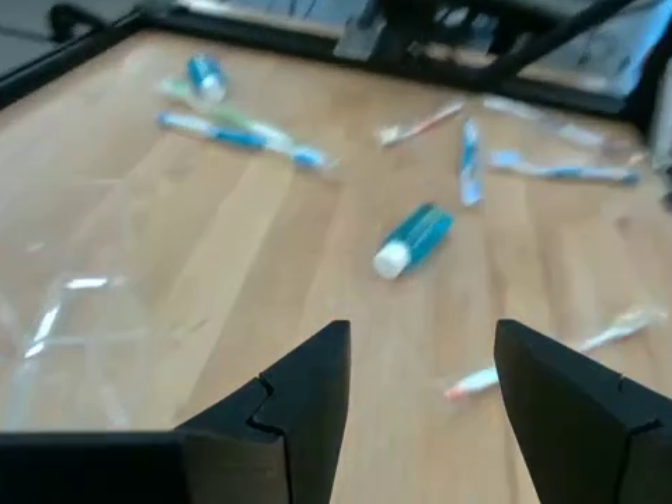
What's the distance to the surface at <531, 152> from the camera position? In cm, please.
around 52.3 cm

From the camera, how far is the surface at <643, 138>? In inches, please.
around 23.1 in

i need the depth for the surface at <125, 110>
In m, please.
around 0.500 m

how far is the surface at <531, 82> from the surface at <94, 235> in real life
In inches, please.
around 23.8 in

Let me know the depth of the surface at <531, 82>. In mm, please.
around 651 mm

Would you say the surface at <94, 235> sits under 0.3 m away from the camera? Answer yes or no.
no

